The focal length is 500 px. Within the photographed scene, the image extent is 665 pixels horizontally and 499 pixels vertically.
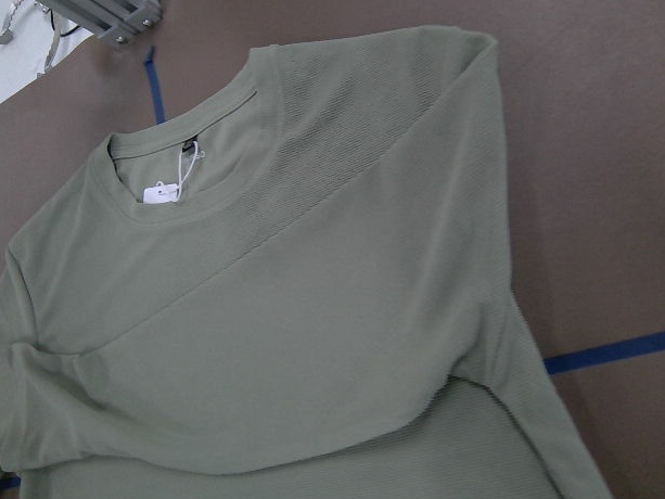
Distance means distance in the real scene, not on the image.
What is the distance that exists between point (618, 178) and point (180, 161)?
13.20 inches

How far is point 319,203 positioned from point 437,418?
17.2 cm

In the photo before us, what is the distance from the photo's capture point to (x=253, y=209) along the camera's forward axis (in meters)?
0.402

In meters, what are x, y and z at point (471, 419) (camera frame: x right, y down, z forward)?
(0.087, 0.106, 0.314)

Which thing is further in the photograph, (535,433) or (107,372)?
(107,372)

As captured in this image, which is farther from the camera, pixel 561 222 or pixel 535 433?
pixel 561 222

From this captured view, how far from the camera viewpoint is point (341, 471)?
0.350 m

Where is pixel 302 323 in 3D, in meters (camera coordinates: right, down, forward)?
(-0.023, 0.055, 0.372)

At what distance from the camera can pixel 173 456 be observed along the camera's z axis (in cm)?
40.2

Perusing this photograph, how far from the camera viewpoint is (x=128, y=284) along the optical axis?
0.450m

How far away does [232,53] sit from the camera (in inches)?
16.80

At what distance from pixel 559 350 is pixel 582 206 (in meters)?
0.088

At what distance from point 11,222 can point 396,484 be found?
467 millimetres

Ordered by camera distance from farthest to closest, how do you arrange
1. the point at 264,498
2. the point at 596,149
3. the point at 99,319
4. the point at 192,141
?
the point at 99,319 > the point at 192,141 > the point at 264,498 > the point at 596,149

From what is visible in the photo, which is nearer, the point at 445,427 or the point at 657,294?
the point at 657,294

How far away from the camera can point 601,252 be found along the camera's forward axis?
0.298 m

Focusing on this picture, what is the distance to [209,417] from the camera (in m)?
0.397

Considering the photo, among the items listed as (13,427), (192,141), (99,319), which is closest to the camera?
(192,141)

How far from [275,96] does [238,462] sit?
11.31 inches

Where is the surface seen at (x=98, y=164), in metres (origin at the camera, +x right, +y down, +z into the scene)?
(-0.224, -0.081, 0.479)

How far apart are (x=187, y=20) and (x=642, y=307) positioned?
1.386ft

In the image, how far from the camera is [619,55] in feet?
0.997

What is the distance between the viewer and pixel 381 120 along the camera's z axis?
1.194 ft
